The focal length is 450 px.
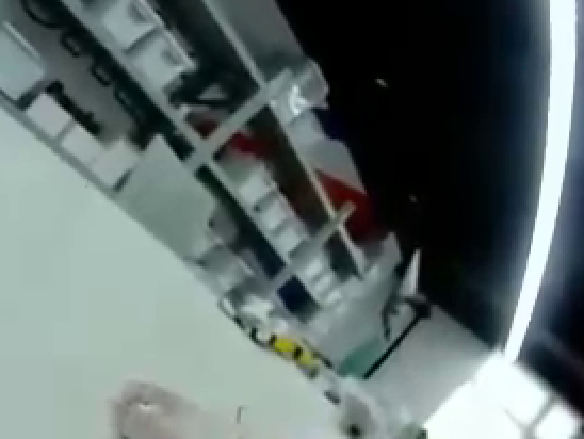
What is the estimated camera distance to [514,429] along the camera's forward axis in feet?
14.314

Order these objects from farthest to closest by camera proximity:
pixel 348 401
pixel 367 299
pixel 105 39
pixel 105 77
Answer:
pixel 367 299
pixel 105 77
pixel 105 39
pixel 348 401

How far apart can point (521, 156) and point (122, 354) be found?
3.348 metres

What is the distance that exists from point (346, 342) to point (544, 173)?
3.481 metres

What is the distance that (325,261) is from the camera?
4.253 meters

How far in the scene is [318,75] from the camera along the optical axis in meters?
3.178

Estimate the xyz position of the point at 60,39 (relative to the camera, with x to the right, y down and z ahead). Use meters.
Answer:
(-1.345, -1.190, 2.388)

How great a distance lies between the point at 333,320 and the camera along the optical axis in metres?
5.092

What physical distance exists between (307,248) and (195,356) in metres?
3.429

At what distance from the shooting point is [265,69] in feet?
10.892

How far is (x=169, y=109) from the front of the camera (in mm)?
2417

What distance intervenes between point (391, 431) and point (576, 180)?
271.2 centimetres

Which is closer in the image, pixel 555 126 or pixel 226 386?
pixel 226 386

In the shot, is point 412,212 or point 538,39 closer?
point 538,39

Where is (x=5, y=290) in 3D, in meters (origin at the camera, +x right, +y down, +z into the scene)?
(-0.146, 0.031, 0.196)

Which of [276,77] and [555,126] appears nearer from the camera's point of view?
[555,126]

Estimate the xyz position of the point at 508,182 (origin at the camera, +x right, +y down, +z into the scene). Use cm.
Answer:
(172.4, -37.1, 333.7)

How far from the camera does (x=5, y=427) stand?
0.364 ft

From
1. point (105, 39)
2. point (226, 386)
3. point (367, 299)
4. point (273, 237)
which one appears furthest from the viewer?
point (367, 299)

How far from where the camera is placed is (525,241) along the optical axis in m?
3.705

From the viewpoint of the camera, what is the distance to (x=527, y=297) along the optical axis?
372.0 centimetres

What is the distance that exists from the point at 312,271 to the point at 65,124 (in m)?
2.583

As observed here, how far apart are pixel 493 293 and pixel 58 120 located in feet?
14.944
